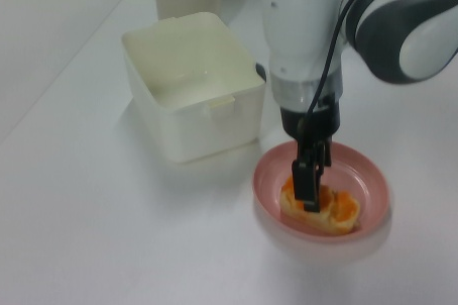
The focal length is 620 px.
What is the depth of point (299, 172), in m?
0.779
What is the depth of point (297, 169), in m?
0.777
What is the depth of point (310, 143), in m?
0.786
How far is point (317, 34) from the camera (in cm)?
69.0
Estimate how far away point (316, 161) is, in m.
0.805
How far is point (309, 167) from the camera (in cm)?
77.2
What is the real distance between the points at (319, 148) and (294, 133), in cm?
4.9
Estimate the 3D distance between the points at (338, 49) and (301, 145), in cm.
14.0
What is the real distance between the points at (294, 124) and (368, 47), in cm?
17.2
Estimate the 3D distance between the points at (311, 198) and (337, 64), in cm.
18.3
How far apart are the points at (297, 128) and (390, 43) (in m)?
0.195
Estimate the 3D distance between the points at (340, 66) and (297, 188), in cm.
17.1
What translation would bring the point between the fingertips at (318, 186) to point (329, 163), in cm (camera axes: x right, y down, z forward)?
2.2, -2.9, 2.5
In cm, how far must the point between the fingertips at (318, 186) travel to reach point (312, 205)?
6.0
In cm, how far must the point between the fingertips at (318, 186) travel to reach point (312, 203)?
6.1
